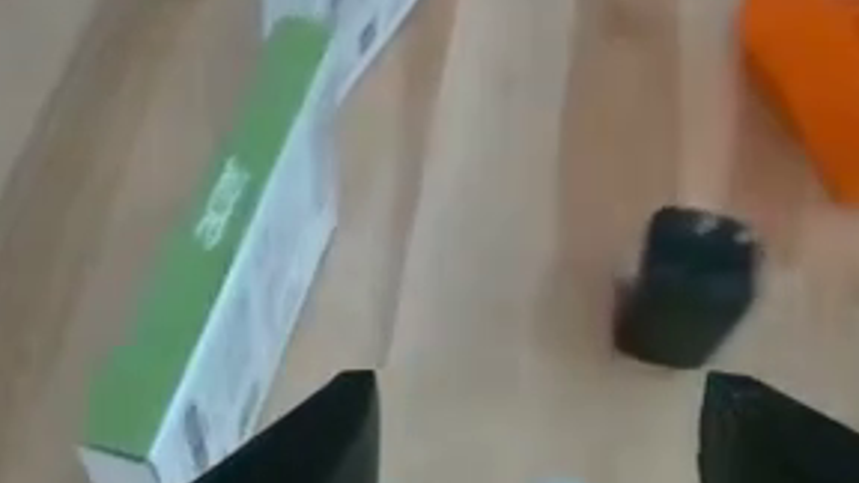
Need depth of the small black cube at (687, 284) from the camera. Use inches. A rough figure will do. The camera is 11 inches from the small black cube at (687, 284).
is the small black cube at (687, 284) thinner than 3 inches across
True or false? true
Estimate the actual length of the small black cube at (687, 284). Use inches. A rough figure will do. It's about 2 inches long.
